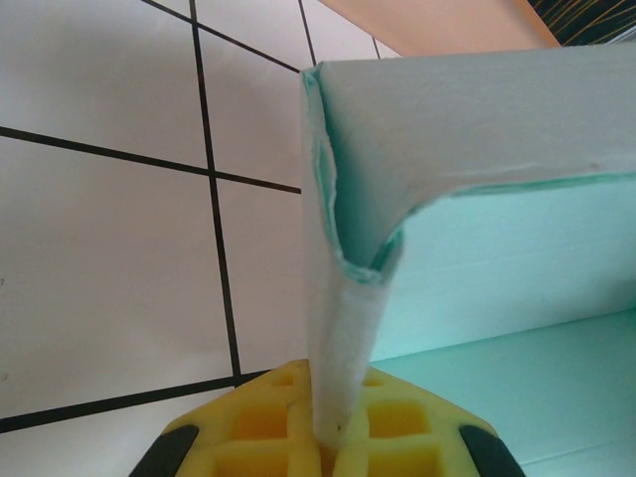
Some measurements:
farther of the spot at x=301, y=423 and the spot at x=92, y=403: The spot at x=92, y=403.
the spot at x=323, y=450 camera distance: 6.2 cm.
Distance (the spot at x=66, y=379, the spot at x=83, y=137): 9.5 cm.
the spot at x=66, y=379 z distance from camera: 12.8 cm.
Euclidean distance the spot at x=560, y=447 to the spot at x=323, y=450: 12.0 cm.
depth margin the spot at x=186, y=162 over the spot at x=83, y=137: 3.0 cm.
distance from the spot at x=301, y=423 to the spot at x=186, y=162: 15.5 cm.
